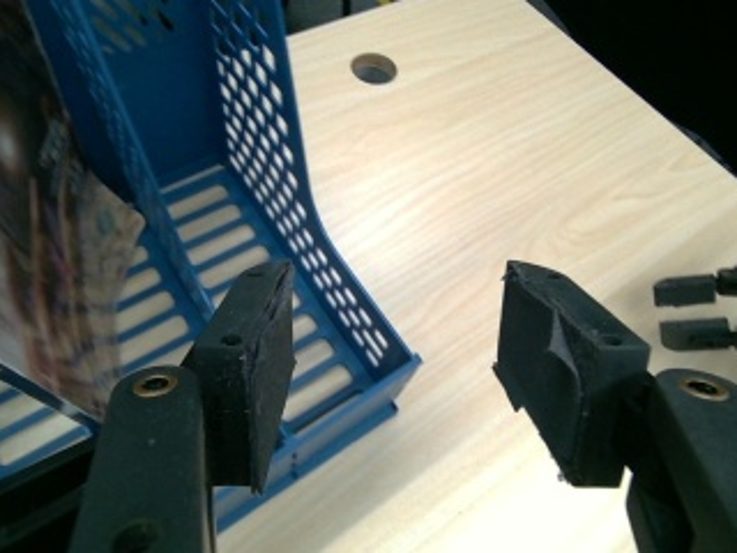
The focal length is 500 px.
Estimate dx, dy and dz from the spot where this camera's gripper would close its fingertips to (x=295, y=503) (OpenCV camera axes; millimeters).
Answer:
(-54, 139, 207)

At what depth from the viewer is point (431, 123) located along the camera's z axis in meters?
0.50

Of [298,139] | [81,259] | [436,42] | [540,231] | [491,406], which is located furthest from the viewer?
[436,42]

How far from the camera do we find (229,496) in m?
0.27

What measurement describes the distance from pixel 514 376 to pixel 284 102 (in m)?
0.22

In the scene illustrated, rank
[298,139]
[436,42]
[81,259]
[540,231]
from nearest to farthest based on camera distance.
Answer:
[298,139]
[81,259]
[540,231]
[436,42]

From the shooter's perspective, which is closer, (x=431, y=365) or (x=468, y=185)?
(x=431, y=365)

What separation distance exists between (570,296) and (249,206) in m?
0.37

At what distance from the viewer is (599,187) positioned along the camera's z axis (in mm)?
492

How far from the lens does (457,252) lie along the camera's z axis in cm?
43.3

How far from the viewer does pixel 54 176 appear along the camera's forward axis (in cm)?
29.6

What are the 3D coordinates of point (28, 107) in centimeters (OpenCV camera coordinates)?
(-18.3, -9.1, 26.3)

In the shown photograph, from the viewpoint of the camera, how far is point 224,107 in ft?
1.21

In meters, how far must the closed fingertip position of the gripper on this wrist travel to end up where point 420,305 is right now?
0.29

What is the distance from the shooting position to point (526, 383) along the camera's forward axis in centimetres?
9.6

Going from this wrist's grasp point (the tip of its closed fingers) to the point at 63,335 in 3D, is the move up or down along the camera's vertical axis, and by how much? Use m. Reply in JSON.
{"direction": "down", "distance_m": 0.024}

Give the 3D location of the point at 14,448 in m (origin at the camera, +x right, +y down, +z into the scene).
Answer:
(-0.227, 0.110, 0.313)

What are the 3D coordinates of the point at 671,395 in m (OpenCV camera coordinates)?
(0.041, 0.016, 0.068)

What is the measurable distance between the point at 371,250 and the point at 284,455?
0.21m

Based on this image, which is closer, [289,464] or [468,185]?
[289,464]

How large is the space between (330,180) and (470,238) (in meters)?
0.14

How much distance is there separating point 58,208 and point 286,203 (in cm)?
14.1

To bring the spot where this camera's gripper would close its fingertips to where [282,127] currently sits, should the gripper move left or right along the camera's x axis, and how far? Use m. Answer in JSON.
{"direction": "left", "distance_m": 0.059}

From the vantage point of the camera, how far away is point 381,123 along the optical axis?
49.4 centimetres

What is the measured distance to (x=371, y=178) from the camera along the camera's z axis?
1.508 feet

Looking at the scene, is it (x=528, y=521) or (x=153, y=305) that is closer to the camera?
(x=528, y=521)

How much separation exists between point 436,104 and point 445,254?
0.18 meters
